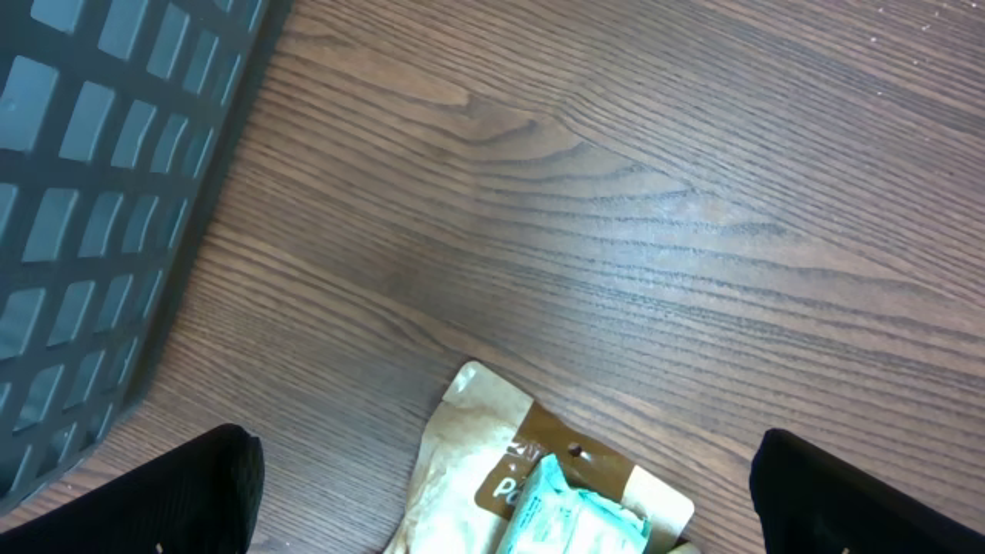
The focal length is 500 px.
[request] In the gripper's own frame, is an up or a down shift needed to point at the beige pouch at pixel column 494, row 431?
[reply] down
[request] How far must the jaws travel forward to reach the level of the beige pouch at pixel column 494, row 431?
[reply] 5 inches
